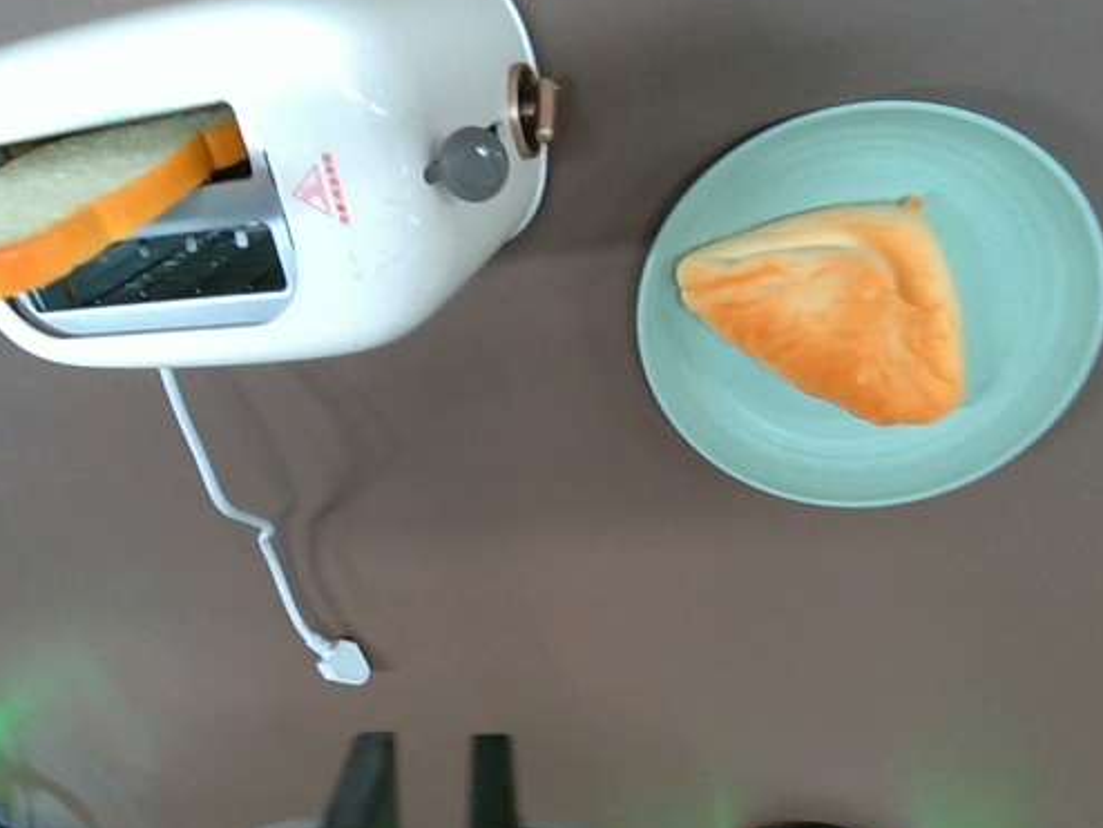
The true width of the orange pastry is 103 mm.
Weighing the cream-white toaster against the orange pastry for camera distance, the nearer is the cream-white toaster.
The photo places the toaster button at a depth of 281 mm.
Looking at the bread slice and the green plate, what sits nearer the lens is the bread slice.
